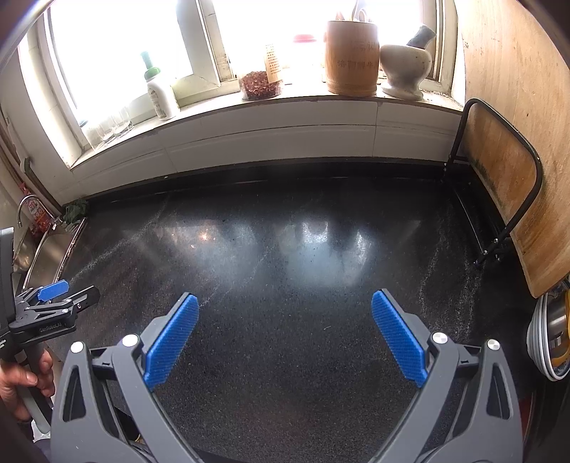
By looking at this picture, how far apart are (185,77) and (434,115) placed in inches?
20.23

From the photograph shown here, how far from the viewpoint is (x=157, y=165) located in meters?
0.45

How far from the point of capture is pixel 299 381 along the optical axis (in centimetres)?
23.1

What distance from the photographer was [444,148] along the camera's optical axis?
350 millimetres

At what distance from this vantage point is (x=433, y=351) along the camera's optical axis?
0.193 feet

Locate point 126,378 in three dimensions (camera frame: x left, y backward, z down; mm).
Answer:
(52, -44, 47)

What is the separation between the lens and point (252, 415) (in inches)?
8.11

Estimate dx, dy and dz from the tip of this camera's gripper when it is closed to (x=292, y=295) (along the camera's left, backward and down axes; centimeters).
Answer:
(-0.7, -17.6, 5.2)

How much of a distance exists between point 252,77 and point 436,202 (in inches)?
17.19

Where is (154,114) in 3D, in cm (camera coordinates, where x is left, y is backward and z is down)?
(33.2, -41.4, -30.0)

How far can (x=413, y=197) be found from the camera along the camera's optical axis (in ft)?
1.26

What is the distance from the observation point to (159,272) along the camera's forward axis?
13.92 inches

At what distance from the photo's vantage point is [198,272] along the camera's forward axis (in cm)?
34.5

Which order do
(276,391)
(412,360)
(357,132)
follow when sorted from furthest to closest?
(357,132)
(276,391)
(412,360)

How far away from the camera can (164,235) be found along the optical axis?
1.333 feet

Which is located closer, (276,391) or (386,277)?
(276,391)

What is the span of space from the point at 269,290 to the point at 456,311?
29.7 centimetres

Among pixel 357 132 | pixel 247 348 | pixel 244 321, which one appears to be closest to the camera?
pixel 247 348

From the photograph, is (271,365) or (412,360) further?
(271,365)

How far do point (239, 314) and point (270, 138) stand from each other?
1.043ft

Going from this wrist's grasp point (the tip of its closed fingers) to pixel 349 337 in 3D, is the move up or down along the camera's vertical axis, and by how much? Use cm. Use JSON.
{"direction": "down", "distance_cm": 10.1}

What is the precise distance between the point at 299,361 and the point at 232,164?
1.299ft

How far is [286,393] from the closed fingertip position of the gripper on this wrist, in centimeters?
19.0

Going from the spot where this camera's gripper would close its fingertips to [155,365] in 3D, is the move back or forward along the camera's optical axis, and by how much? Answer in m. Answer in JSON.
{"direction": "back", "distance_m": 0.068}

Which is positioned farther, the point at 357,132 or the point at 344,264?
the point at 357,132

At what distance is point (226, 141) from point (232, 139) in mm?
14

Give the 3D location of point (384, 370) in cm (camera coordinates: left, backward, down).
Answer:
(-12.7, -22.1, 17.7)
